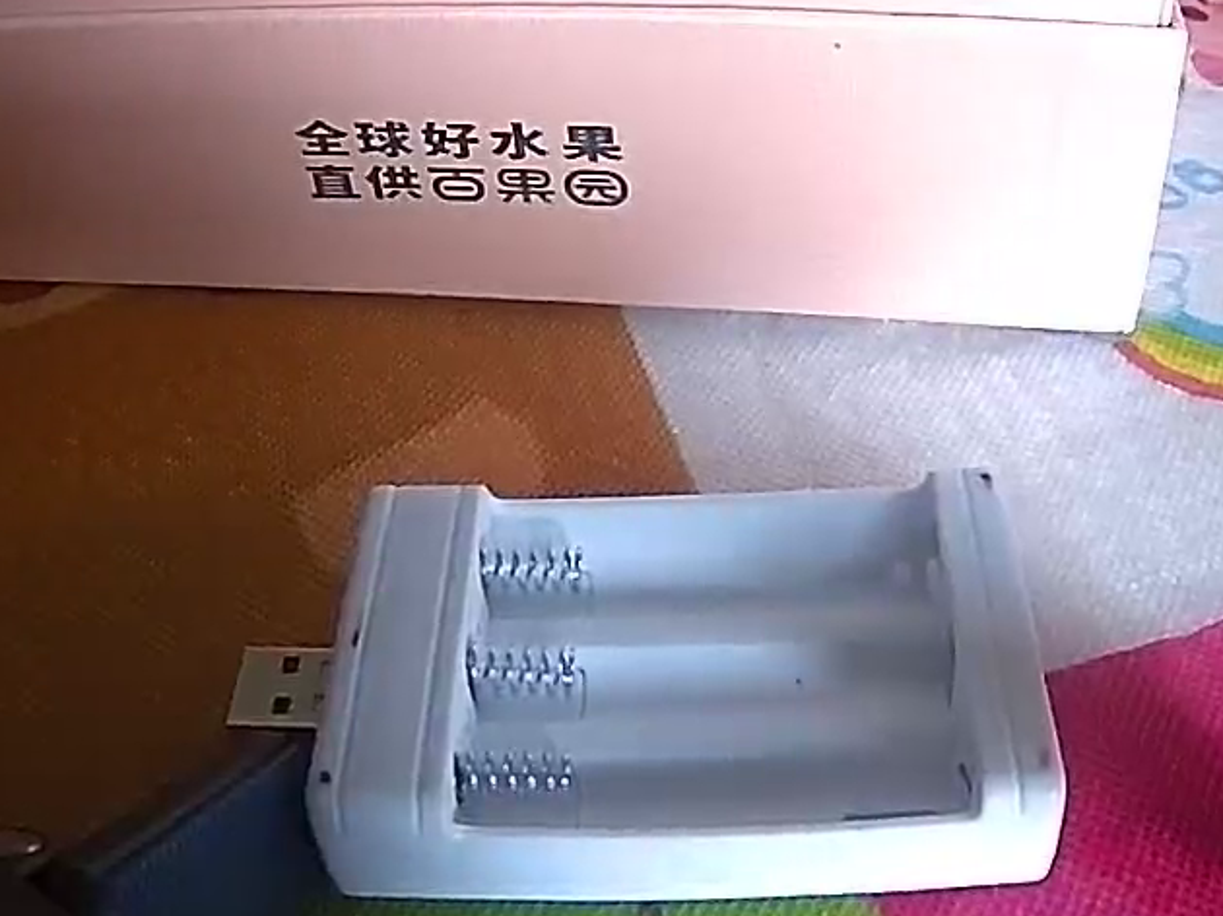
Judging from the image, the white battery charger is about 73 millimetres long.
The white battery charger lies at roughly 154 millimetres from the camera.
